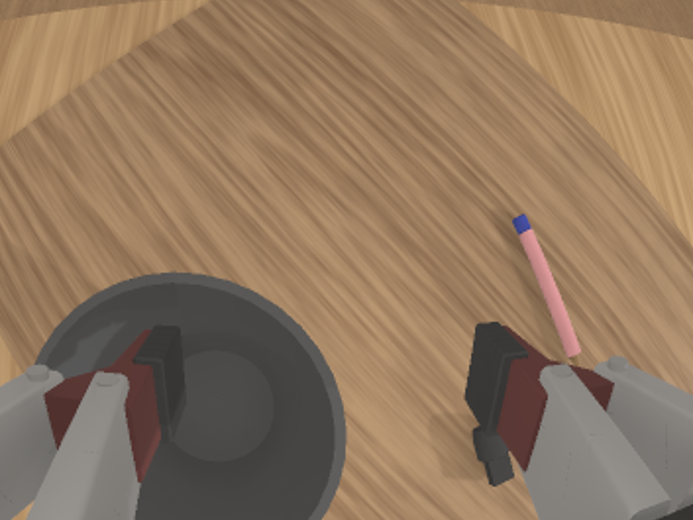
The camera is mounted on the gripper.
the pen at <548, 289> → the surface at <112, 128> length (millimetres):
265
nearest pick (the cup at <228, 418>, the surface at <85, 307>):
surface at <85, 307>
distance from camera to the plug at <493, 458> (millimetres):
224
range to the pen at <548, 289> (millimetres):
257
camera-nearest of the surface at <601, 140> and the surface at <22, 71>:
surface at <22, 71>
which nearer the surface at <589, 114> or the surface at <112, 128>:
surface at <112, 128>
